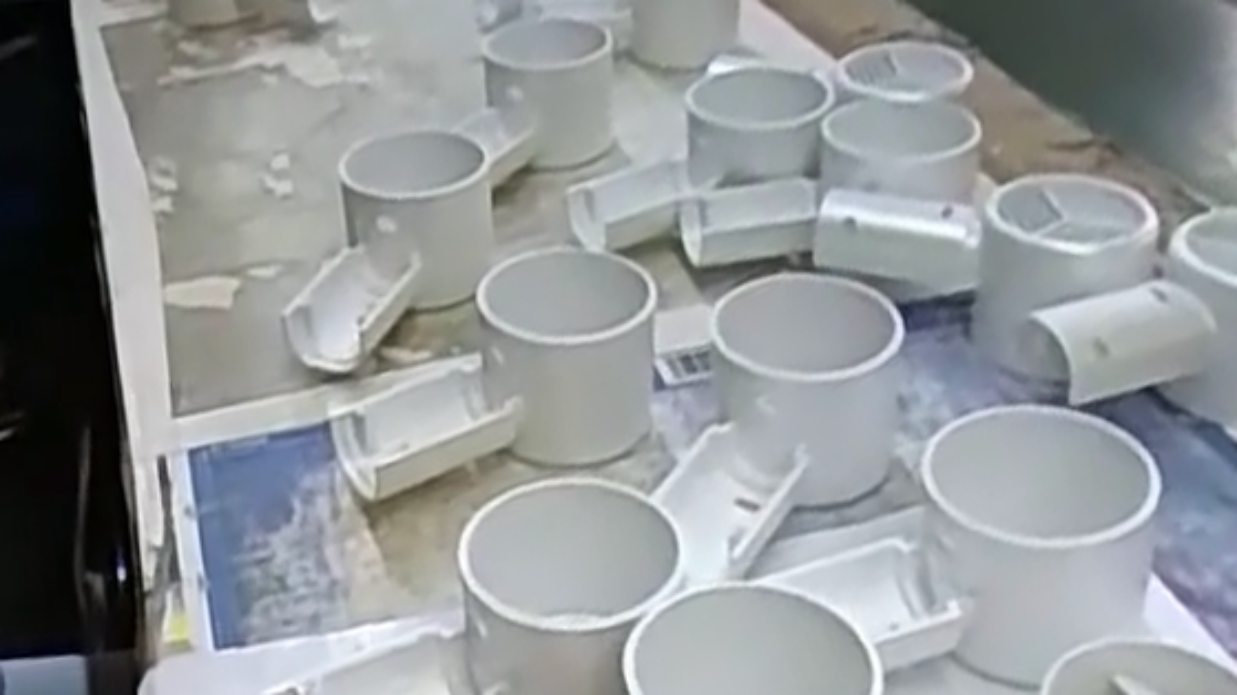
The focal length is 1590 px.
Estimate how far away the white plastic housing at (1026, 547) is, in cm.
43.9
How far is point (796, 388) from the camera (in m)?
0.48
